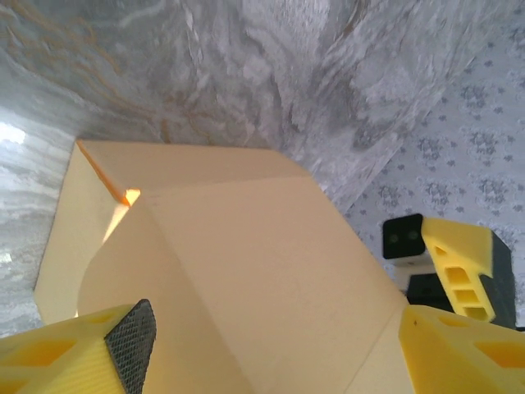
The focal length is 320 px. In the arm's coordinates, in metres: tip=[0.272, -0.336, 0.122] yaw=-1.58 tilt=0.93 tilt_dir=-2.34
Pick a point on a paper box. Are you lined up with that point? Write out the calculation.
Paper box: at (272, 301)
Spot straight below the gripper: (90, 125)
Gap right in the image ≈ 0.009 m
Gap up in the image ≈ -0.036 m
Image right, in the arm's axes = (cos(yaw), sin(yaw)) = (cos(-1.58), sin(-1.58)) = (-0.009, -1.000)
Image up, in the arm's axes = (-sin(yaw), cos(yaw)) = (1.000, -0.009)
Move = gap right · image right + gap up · image up = 0.009 · (-0.009, -1.000) + (-0.036) · (1.000, -0.009) = (-0.036, -0.009) m
Goal = tip + move = (0.272, -0.336) + (-0.036, -0.009) = (0.236, -0.345) m
Length of the move = √((-0.036)² + (-0.009)²) = 0.037 m
Lined up (within 0.02 m)? 0.037 ≥ 0.02, so no
